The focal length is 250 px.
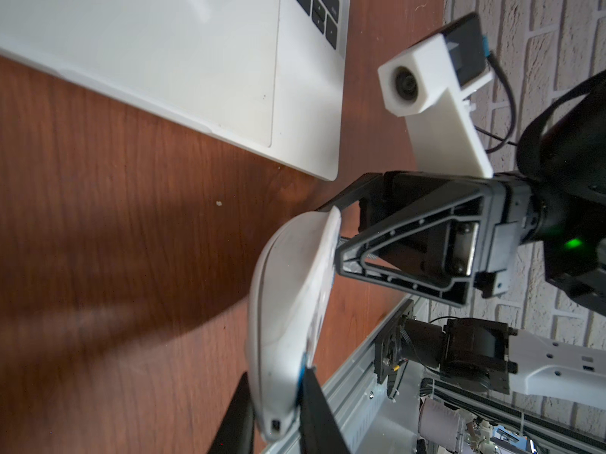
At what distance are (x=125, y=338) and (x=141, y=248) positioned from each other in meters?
0.035

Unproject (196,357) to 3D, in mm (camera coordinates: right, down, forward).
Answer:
(-55, 63, 126)

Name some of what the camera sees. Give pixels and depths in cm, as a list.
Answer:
- white oval mouse (283, 314): 8.5 cm

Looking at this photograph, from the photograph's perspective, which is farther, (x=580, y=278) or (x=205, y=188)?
(x=580, y=278)

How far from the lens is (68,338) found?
0.265 feet

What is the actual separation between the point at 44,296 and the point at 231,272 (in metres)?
0.080

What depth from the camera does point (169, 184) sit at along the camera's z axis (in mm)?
108

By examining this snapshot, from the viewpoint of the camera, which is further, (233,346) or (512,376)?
(512,376)

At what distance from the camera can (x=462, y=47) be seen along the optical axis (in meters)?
0.153

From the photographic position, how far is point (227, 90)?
0.122m

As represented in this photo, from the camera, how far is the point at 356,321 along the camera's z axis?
0.311 m

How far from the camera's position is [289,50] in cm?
15.9

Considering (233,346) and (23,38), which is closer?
(23,38)

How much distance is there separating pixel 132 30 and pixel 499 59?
0.752 meters

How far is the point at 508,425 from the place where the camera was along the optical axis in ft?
2.323

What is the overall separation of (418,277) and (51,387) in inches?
6.98

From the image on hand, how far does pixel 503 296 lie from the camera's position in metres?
0.645

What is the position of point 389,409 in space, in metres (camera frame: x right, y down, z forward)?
(0.150, 0.302, 0.459)
